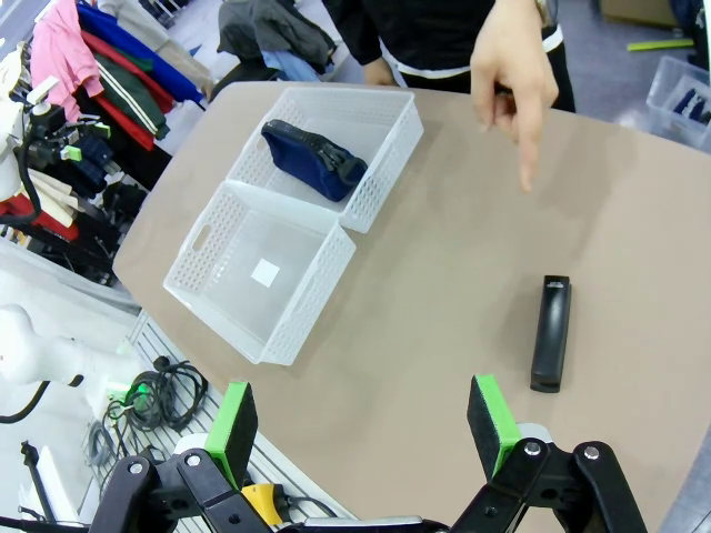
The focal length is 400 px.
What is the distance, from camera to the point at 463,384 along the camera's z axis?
42.5cm

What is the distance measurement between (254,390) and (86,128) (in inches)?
23.91

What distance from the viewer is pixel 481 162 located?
520 mm

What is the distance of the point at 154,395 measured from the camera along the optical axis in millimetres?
829

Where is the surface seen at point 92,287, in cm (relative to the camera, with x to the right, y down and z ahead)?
(-155.5, 7.3, 203.1)

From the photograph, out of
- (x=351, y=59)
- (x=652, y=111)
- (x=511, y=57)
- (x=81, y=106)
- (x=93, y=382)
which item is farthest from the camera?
(x=351, y=59)

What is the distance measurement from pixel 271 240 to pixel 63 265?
8.335ft

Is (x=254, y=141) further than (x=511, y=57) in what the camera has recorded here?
Yes

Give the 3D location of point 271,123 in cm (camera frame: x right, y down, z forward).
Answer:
(-13.8, -24.7, 62.0)

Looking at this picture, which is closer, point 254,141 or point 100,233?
point 254,141

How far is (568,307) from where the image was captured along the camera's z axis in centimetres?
37.2

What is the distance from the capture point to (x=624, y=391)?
33.5 cm

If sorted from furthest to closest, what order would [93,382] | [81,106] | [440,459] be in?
[81,106] → [93,382] → [440,459]

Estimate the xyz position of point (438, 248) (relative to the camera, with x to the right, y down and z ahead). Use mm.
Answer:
(104, -34, 504)

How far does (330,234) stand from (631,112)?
160.6 cm

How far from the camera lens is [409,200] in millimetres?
553

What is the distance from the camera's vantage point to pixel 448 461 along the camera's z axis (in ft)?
1.305

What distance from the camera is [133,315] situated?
2139 mm

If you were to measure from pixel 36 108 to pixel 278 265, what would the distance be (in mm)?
570

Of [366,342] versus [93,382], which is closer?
[366,342]

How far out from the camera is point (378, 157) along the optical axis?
514 mm

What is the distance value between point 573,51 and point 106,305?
2.815m

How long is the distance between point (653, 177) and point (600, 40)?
1784mm
